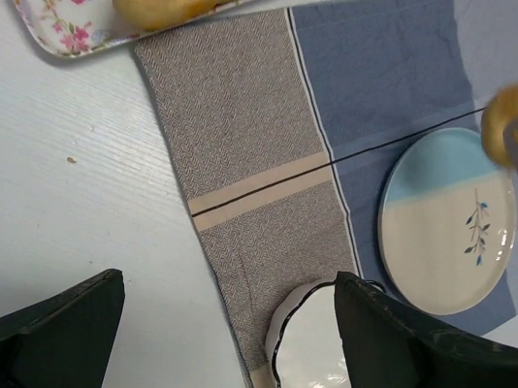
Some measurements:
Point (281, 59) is 0.0 cm above the tabletop.
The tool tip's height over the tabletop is 18.0 cm.
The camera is 31.9 cm above the tabletop.
